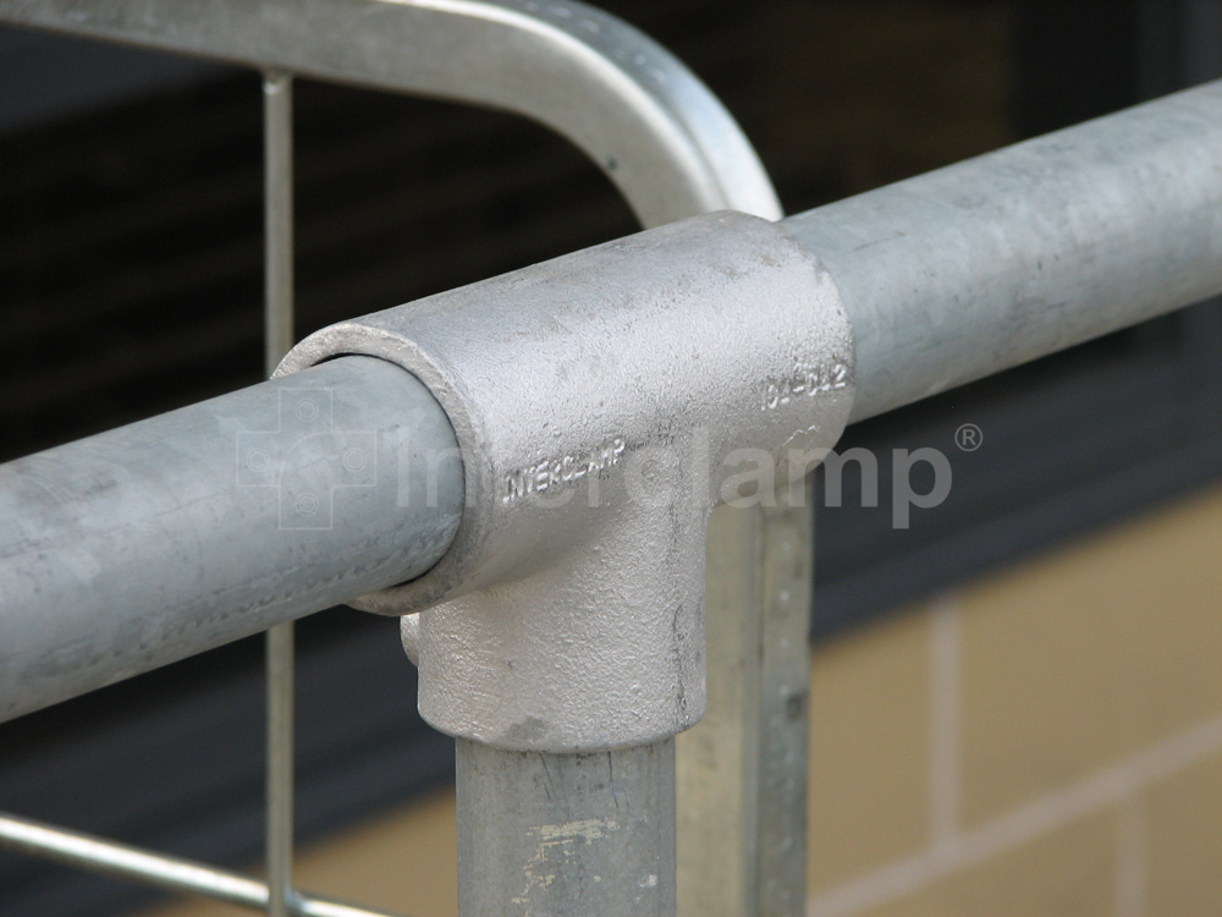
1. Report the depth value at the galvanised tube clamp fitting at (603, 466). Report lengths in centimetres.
49.9
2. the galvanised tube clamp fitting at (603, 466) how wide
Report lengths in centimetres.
10.8
